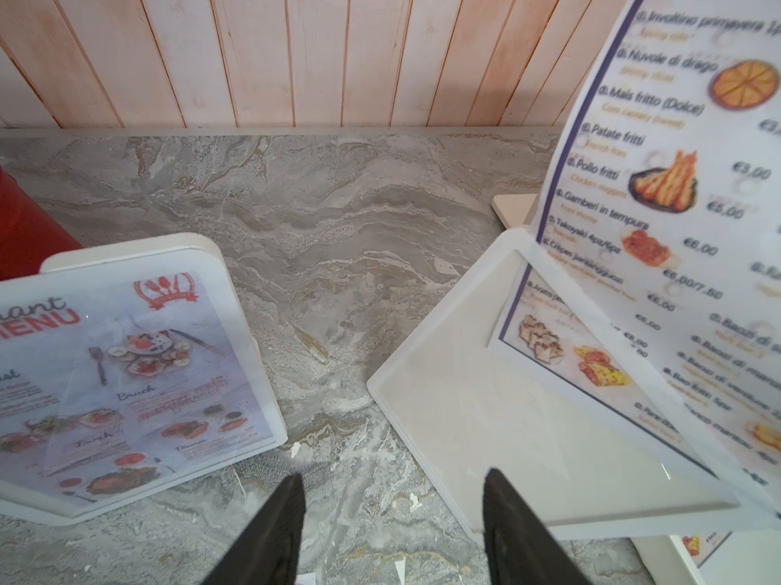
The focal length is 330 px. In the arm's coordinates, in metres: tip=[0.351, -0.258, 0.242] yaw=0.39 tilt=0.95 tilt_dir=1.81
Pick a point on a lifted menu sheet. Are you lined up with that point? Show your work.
Lifted menu sheet: pixel (719, 203)
Going straight down, the gripper lands at: (341, 479)
Gap right in the picture ≈ 0.105 m
Gap up in the picture ≈ 0.079 m
Picture right, in the arm's axes = (cos(yaw), sin(yaw)) = (cos(0.39), sin(0.39)) = (0.925, 0.380)
Picture up, in the arm's axes = (-sin(yaw), cos(yaw)) = (-0.380, 0.925)
Move = gap right × picture right + gap up × picture up = 0.105 × (0.925, 0.380) + 0.079 × (-0.380, 0.925) = (0.067, 0.113) m
Goal = tip + move = (0.351, -0.258) + (0.067, 0.113) = (0.418, -0.145) m
Distance to move = √(0.067² + 0.113²) = 0.131 m
Lined up (within 0.02 m)? 0.131 ≥ 0.02, so no
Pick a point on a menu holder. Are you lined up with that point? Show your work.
Menu holder: pixel (84, 395)
Going straight down, the gripper lands at: (341, 479)
Gap right in the picture ≈ -0.135 m
Gap up in the picture ≈ 0.035 m
Picture right, in the arm's axes = (cos(yaw), sin(yaw)) = (cos(0.39), sin(0.39)) = (0.925, 0.380)
Picture up, in the arm's axes = (-sin(yaw), cos(yaw)) = (-0.380, 0.925)
Move = gap right × picture right + gap up × picture up = -0.135 × (0.925, 0.380) + 0.035 × (-0.380, 0.925) = (-0.138, -0.019) m
Goal = tip + move = (0.351, -0.258) + (-0.138, -0.019) = (0.213, -0.277) m
Distance to move = √((-0.138)² + (-0.019)²) = 0.139 m
Lined up (within 0.02 m)? 0.139 ≥ 0.02, so no
